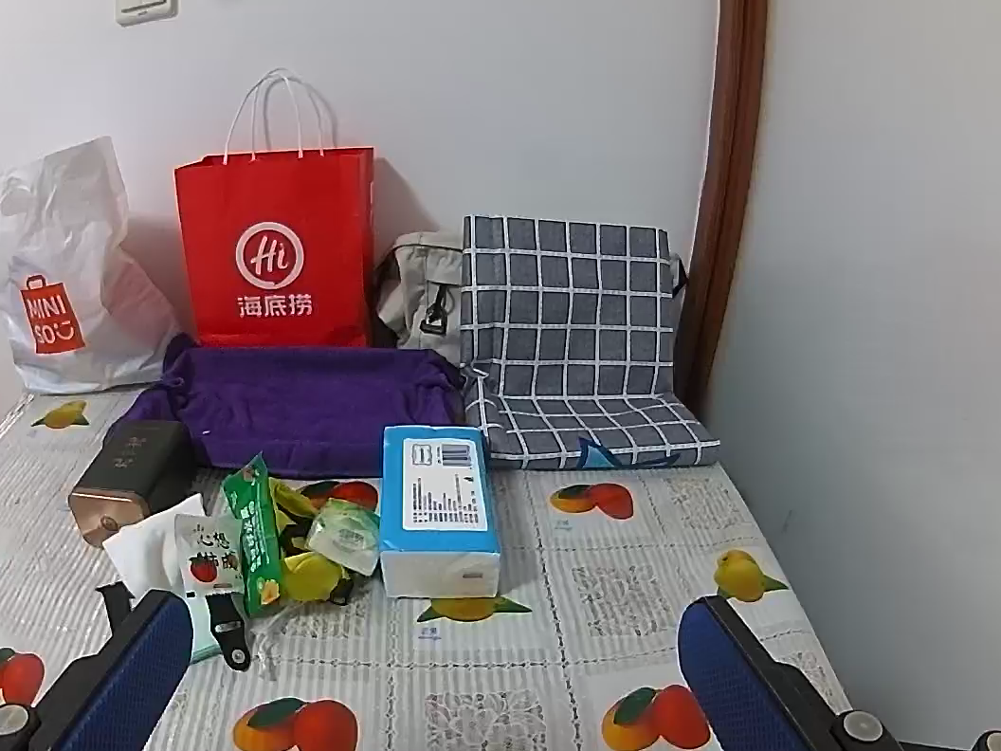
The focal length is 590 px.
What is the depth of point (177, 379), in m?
0.653
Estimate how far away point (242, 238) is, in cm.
65.2
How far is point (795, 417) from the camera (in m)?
0.631
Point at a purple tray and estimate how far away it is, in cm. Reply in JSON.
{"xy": [312, 403], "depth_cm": 67.5}
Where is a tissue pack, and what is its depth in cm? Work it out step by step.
Pixel: (440, 507)
Endpoints: (378, 514), (495, 511)
Span in the image = sqrt((495 - 378)**2 + (514 - 511)**2) = 117 px
Real span ~ 9.1 cm
Depth = focal length * real span / span in the image = 590 * 9.1 / 117 = 45.9 cm
